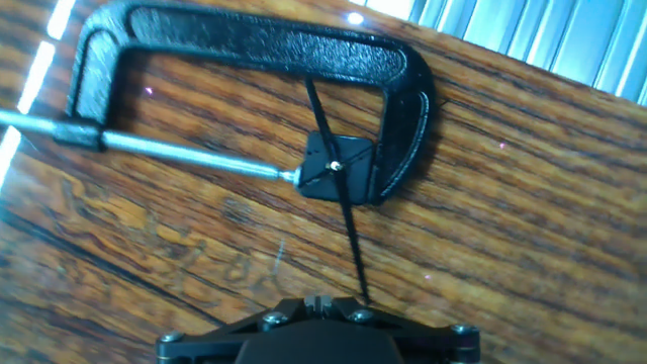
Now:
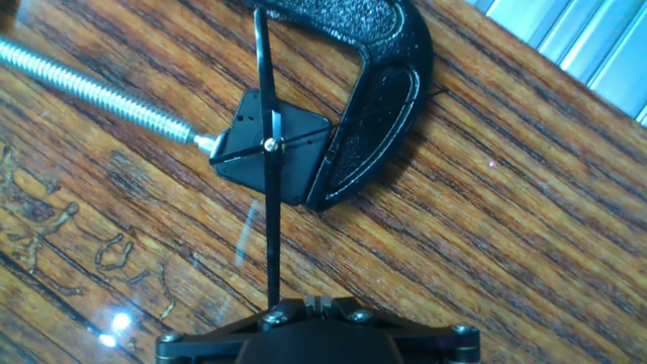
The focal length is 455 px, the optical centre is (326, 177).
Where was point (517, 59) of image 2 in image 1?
[493, 64]
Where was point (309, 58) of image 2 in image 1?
[345, 100]
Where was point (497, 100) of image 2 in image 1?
[486, 97]
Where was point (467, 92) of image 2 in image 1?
[463, 96]
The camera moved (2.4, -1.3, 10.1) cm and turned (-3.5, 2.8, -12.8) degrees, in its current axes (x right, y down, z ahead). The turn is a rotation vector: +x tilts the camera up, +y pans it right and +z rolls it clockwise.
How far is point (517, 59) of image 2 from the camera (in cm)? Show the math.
Match in image 1: (493, 64)
Lens distortion: small
Corrected for the turn = (493, 64) rotated by (3.5, -2.8, 12.8) degrees = (494, 74)
Parallax in x = 494 - 517 = -23 px
Pixels from centre = 494 - 326 = 168 px
Depth = (focal length · move right - pixels from centre · move ahead) / parallax = (455 · 2.4 - 168 · 10.1) / (-23) = (1092 - 1696.8) / (-23) = -604.8 / (-23) = 26.3 cm
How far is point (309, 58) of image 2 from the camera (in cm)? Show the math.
Match in image 1: (345, 100)
Lens distortion: small
Corrected for the turn = (345, 100) rotated by (3.5, -2.8, 12.8) degrees = (343, 75)
Parallax in x = 343 - 309 = 34 px
Pixels from centre = 343 - 326 = 17 px
Depth = (focal length · move right - pixels from centre · move ahead) / parallax = (455 · 2.4 - 17 · 10.1) / 34 = (1092 - 171.7) / 34 = 920.3 / 34 = 27.1 cm
